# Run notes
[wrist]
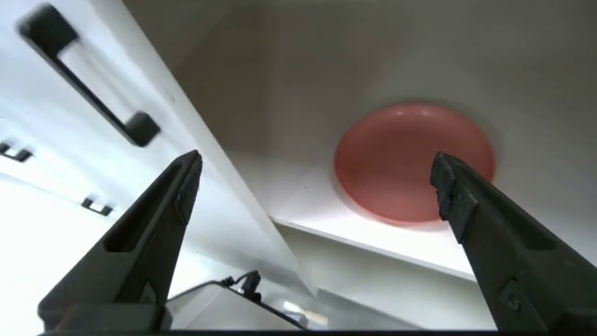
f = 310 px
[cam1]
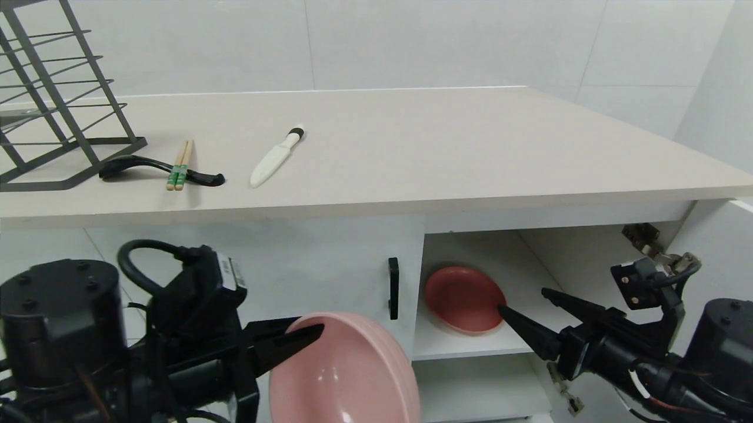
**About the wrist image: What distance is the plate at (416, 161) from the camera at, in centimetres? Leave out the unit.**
33.0

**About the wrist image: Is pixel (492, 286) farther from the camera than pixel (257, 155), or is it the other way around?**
pixel (257, 155)

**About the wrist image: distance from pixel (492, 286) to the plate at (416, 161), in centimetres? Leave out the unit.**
25.9

